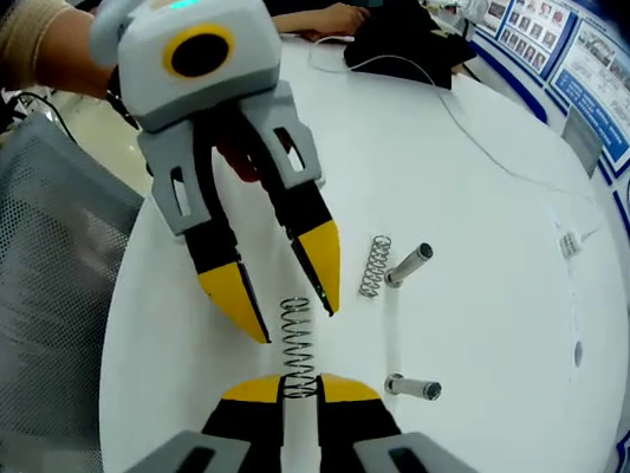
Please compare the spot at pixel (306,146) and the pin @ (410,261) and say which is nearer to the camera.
spot at pixel (306,146)
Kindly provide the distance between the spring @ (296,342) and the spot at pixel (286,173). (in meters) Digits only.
0.118
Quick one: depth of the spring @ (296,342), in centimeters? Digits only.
16.8
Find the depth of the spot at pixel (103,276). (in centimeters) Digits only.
18.7
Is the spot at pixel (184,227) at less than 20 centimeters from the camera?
Yes
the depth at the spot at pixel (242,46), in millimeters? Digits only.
77
